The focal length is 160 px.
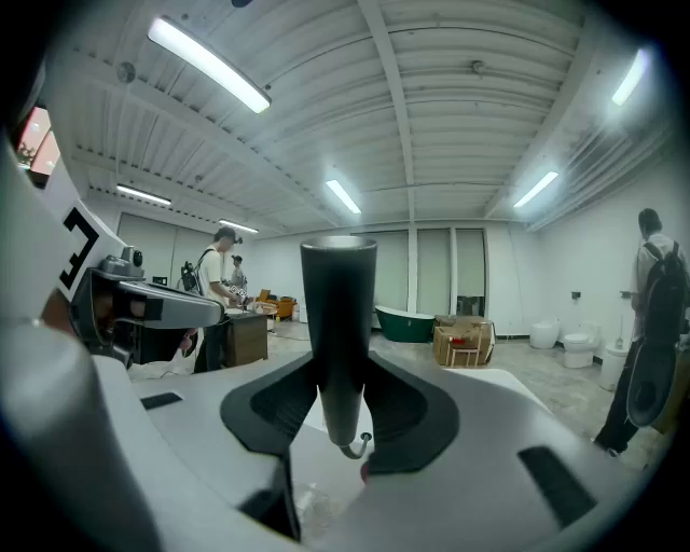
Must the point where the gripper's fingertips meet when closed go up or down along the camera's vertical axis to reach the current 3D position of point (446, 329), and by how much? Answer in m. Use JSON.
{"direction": "down", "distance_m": 0.840}

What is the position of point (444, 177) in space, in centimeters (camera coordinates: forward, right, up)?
(214.5, 163.6, 156.4)

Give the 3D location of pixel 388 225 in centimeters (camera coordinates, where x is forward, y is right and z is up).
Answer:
(399.4, 117.0, 124.7)

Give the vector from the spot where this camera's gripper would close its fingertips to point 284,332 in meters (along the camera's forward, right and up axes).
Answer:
(3.353, -1.320, -1.259)

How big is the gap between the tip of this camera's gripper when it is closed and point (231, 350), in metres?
1.938

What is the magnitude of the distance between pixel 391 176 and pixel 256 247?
5614mm

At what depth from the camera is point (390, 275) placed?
12.985 feet

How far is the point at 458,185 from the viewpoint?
2.265m

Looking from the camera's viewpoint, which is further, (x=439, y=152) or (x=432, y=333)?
(x=432, y=333)

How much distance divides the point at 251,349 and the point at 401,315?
2.666 m

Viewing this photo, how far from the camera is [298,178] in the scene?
249.6cm

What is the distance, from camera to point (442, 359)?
2027 mm

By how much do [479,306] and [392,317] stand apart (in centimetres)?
210.8

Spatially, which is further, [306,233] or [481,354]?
[306,233]

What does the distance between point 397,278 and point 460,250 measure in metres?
1.653

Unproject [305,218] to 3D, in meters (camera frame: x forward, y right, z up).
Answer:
(4.439, -1.056, 1.601)

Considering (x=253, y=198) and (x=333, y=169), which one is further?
(x=253, y=198)

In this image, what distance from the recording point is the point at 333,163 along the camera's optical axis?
2.128m

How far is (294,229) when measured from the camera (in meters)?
5.103

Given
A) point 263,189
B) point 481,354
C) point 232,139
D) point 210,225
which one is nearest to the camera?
point 232,139

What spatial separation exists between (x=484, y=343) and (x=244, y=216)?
562.3cm

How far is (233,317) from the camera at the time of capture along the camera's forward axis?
147.0 centimetres

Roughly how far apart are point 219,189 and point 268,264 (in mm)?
3295

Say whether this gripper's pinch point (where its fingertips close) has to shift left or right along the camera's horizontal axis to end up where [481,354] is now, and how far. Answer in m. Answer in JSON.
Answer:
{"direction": "right", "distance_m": 1.960}

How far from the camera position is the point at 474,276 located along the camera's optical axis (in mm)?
3121

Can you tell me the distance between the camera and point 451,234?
10.862ft

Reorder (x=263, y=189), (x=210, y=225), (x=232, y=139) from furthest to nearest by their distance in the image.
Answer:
(x=210, y=225), (x=263, y=189), (x=232, y=139)
